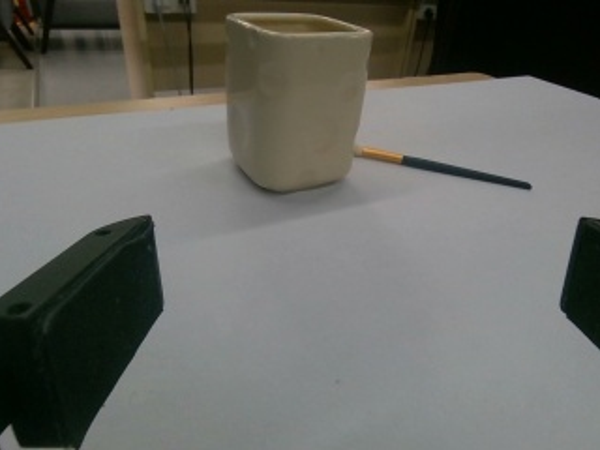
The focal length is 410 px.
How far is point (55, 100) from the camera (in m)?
2.354
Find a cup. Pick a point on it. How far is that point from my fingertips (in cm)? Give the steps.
Where the fingertips would meet: at (355, 232), depth ≈ 11.2 cm
Cup: at (297, 53), depth ≈ 23.7 cm
Ahead = object depth - fingertip depth = 23.7 - 11.2 = 12.5 cm
Right of the fingertips ≈ -2.3 cm
Down from the fingertips ≈ -10.2 cm
Straight-line distance = √(ahead² + right² + down²) = √(12.5² + (-2.3)² + (-10.2)²) = 16.3 cm
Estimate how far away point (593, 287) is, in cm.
8.6
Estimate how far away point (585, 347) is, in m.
0.205
